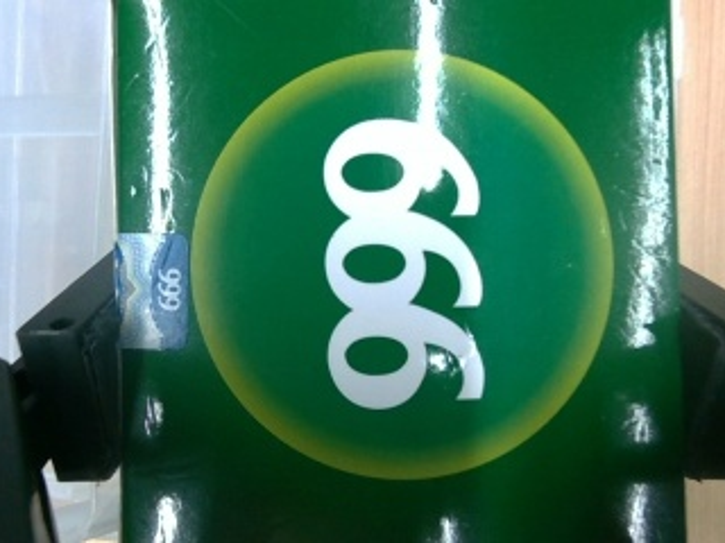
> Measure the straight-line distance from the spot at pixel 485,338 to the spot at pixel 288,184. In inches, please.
Best guess: 1.5 inches.
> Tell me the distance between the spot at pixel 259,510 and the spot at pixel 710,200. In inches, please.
Looks like 9.3 inches.
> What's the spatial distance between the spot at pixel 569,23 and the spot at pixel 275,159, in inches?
The distance is about 1.9 inches.
